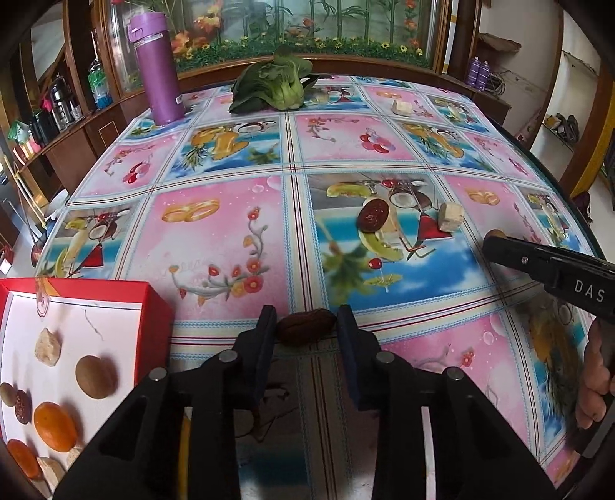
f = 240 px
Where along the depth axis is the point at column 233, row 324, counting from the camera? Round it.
0.13 m

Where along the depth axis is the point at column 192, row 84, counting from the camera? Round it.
0.84 m

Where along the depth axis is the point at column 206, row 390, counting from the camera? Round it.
0.06 m

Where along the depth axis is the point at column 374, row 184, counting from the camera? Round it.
0.20 m

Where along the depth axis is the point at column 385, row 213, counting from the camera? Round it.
0.16 m

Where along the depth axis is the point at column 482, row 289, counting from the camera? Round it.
0.14 m

